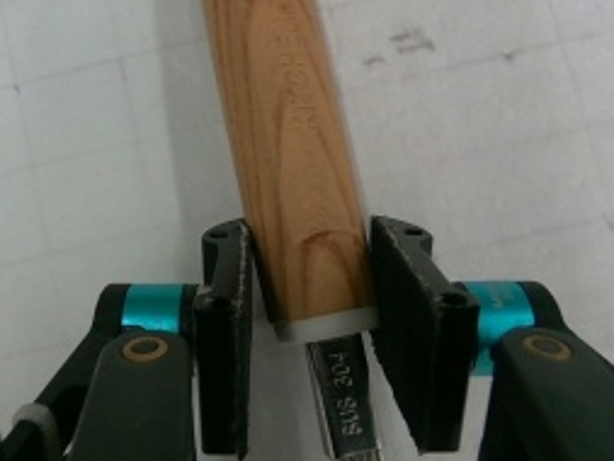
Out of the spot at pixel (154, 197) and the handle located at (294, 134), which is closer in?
handle located at (294, 134)

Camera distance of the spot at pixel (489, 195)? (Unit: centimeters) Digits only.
11

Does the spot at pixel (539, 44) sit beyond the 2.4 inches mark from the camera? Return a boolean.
True

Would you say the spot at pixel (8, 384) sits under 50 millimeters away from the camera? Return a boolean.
False

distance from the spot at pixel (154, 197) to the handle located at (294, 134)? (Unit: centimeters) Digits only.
4

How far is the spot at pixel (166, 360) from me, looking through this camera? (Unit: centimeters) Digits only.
6

